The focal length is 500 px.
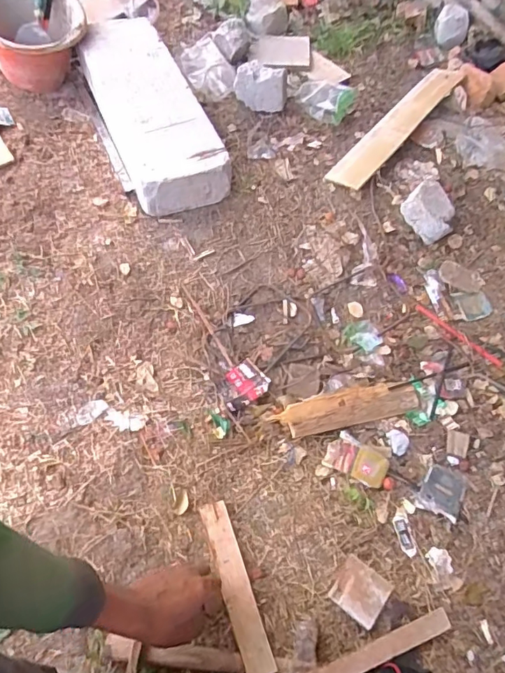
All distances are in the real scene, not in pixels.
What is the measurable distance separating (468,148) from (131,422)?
3.336 ft

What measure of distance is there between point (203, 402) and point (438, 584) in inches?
18.12

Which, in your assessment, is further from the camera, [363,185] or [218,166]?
[363,185]

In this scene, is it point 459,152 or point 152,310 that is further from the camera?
point 459,152

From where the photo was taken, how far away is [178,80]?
43.94 inches

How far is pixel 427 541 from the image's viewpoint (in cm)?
77.3

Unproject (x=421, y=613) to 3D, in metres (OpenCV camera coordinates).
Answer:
(0.240, 0.394, 0.705)

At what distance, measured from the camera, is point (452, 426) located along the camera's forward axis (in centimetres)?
87.9

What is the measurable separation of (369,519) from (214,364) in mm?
369

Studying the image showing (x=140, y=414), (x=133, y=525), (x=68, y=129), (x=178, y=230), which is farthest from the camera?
(x=68, y=129)

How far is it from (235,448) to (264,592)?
0.224 meters

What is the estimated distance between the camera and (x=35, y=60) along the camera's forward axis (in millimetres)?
1205

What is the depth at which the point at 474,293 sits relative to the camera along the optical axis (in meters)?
1.019

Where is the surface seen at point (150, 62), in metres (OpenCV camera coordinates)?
(-0.240, -0.641, 1.159)

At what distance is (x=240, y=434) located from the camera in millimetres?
847

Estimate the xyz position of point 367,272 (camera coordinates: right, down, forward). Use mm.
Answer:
(242, -134, 1041)

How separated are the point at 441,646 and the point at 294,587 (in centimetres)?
21.7

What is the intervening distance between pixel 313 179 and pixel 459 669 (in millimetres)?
954

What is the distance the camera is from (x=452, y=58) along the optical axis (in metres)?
1.330

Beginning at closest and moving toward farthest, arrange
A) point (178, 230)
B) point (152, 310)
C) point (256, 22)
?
point (152, 310)
point (178, 230)
point (256, 22)

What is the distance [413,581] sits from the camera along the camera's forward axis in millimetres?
732

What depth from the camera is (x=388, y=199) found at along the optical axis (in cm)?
112.2

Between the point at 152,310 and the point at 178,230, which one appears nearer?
the point at 152,310
